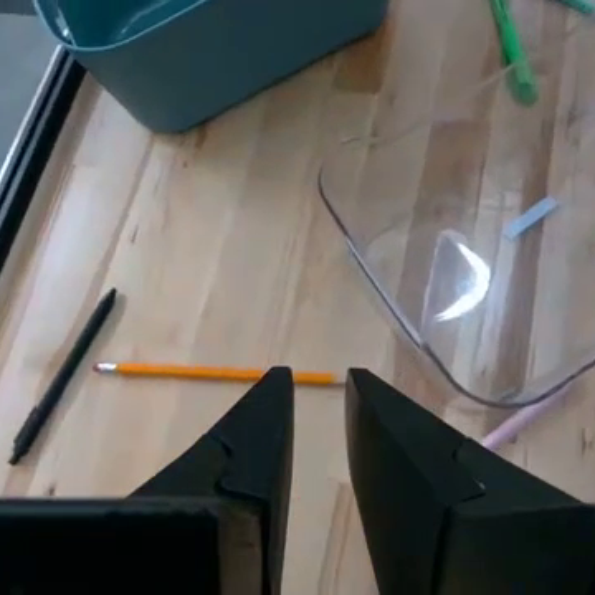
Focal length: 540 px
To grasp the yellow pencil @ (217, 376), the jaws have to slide left.
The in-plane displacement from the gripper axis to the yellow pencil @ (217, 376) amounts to 5 cm to the left and 12 cm down.
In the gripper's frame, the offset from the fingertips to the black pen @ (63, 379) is 17 cm to the left, 13 cm down and 26 cm forward.
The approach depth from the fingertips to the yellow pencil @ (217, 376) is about 24 cm.
